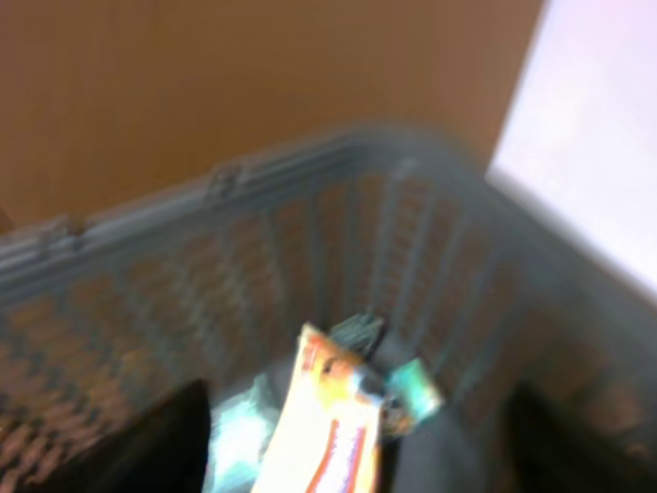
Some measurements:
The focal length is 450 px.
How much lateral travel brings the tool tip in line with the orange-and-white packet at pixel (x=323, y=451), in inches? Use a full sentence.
The left-right offset of the orange-and-white packet at pixel (x=323, y=451) with respect to the end effector is 1.1 inches left.

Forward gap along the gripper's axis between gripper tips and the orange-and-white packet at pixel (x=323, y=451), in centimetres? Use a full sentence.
In the gripper's forward direction, the gap from the tips to the orange-and-white packet at pixel (x=323, y=451) measures 19.1 centimetres.

